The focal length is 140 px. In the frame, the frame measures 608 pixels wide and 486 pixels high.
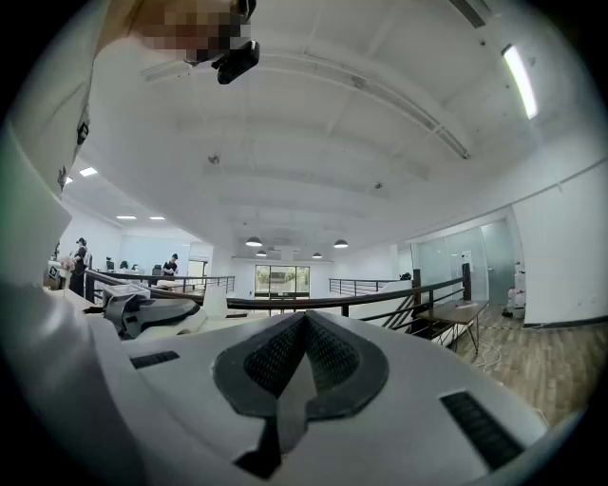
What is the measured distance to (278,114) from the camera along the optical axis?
6.221ft

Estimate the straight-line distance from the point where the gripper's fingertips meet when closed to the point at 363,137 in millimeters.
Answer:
3176

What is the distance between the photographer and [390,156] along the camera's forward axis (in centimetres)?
259.9

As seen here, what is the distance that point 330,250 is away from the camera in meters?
7.872

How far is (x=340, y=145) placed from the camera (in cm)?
252.9

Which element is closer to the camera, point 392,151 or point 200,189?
point 392,151

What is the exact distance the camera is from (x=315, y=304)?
45.29 inches

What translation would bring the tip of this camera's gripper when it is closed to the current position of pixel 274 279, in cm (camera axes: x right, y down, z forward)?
(-168.8, 194.8, 732.7)

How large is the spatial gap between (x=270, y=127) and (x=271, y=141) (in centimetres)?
34.0

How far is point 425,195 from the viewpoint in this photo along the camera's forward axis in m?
3.186

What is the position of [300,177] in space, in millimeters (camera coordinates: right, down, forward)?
(-136, -1700, 3602)

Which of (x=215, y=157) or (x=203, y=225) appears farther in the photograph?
(x=203, y=225)

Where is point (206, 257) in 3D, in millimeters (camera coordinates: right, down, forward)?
(-3946, 619, 5038)

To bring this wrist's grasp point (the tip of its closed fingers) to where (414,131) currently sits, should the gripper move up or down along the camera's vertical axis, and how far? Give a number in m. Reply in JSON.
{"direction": "up", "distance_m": 2.072}

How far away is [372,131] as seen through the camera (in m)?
2.096

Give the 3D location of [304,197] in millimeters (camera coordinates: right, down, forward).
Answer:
(-43, -1416, 4461)

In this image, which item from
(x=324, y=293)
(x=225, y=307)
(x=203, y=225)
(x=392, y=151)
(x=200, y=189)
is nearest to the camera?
(x=225, y=307)

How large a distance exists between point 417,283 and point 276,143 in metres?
4.772

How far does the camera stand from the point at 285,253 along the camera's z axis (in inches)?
283.69

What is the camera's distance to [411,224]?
3.617 m

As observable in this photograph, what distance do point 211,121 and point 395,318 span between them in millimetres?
5599

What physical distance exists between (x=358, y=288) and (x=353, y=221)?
2869mm

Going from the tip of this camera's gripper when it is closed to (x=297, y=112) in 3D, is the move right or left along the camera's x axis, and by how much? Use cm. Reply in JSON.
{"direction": "left", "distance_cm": 12.4}

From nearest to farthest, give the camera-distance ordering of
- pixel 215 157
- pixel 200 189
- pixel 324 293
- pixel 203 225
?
1. pixel 215 157
2. pixel 200 189
3. pixel 203 225
4. pixel 324 293

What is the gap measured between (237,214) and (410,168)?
18.317ft

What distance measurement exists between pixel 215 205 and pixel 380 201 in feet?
18.051
